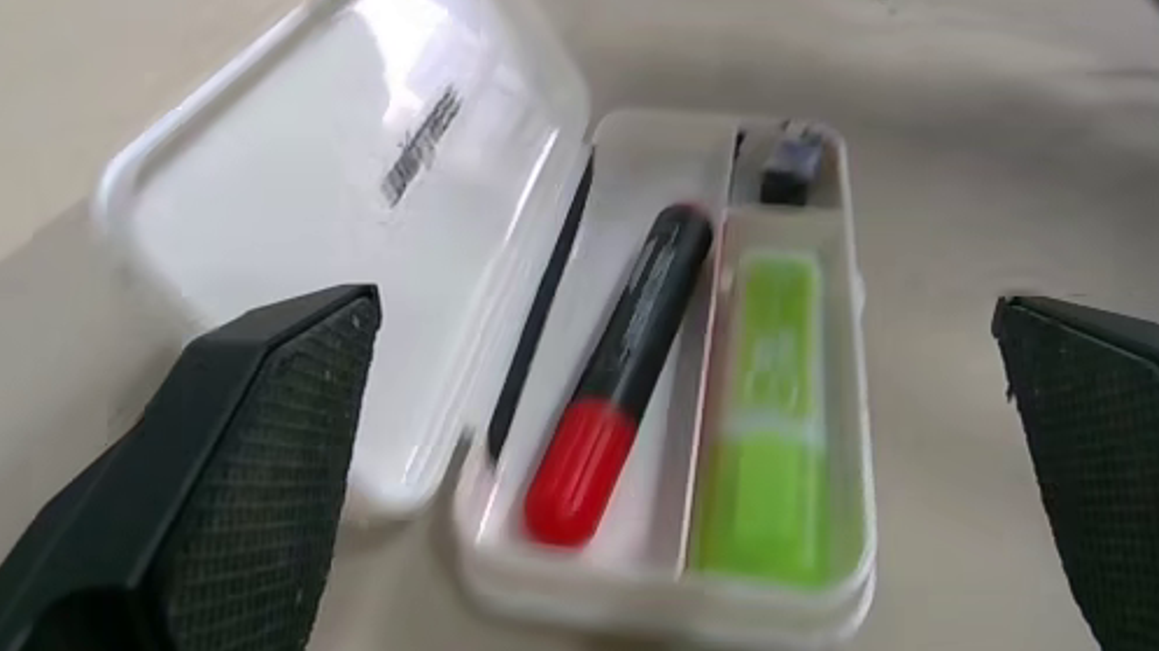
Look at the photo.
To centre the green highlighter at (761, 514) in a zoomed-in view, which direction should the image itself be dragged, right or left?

left

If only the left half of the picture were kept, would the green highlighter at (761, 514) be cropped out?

yes

